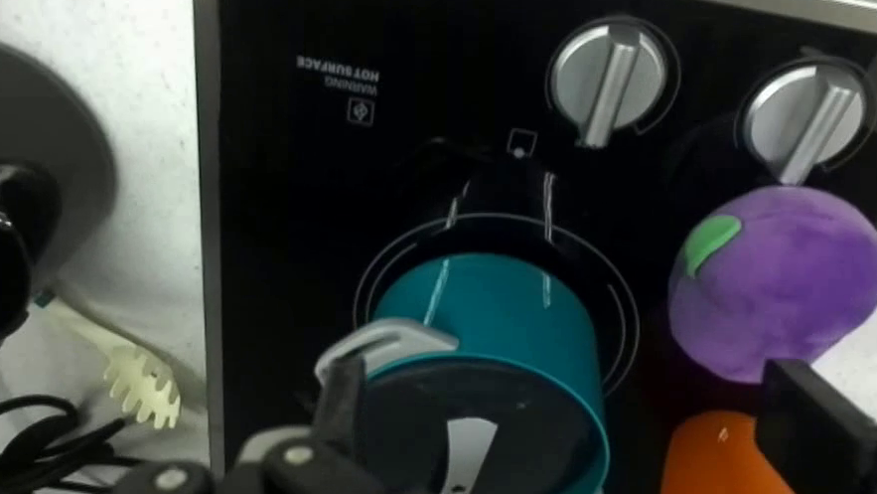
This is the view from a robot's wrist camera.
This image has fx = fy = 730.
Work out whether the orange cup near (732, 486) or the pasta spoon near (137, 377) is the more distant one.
pasta spoon
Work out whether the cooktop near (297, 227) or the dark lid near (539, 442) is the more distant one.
cooktop
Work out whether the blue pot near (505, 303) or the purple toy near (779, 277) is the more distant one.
blue pot
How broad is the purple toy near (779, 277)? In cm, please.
8.1
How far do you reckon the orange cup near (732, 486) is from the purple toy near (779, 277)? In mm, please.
121
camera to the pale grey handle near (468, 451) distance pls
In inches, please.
11.1
